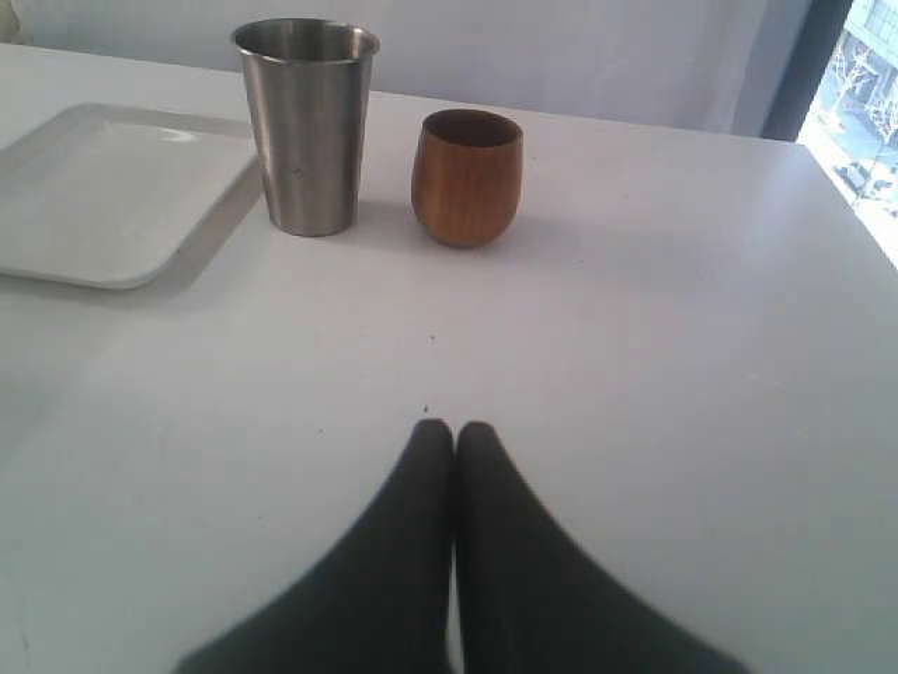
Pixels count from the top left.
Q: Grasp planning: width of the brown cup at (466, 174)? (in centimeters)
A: 7.5 centimeters
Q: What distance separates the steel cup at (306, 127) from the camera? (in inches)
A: 16.8 inches
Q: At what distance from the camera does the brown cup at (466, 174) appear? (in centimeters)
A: 44.6 centimeters
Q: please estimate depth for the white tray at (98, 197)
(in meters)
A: 0.508 meters
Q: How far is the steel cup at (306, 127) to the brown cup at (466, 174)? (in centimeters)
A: 10.4 centimeters
